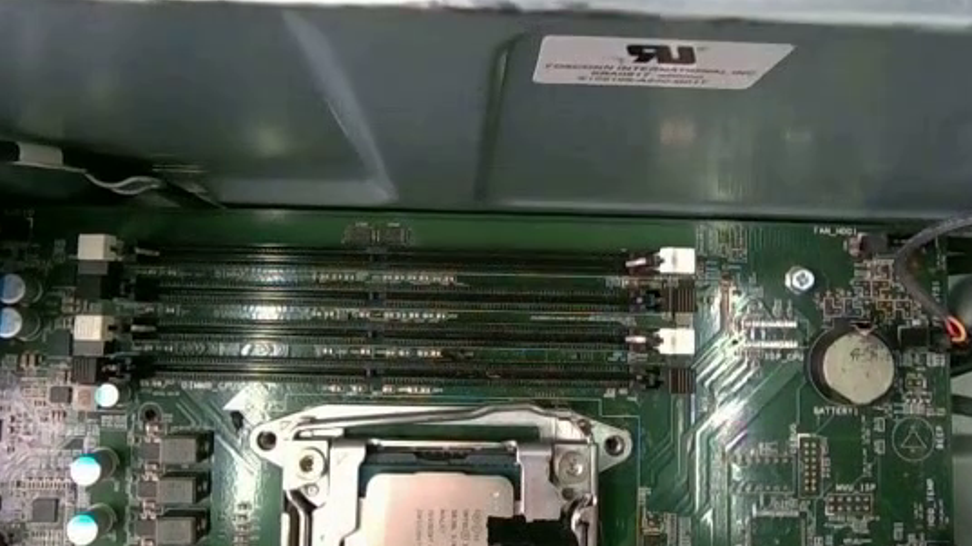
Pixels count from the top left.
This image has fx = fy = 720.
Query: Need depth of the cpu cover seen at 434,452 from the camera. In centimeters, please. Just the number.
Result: 19.1
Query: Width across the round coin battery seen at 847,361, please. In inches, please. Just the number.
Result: 0.9
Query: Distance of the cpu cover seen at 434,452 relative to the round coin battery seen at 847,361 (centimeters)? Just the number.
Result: 11.5
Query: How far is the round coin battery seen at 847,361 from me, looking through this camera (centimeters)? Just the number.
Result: 19.4
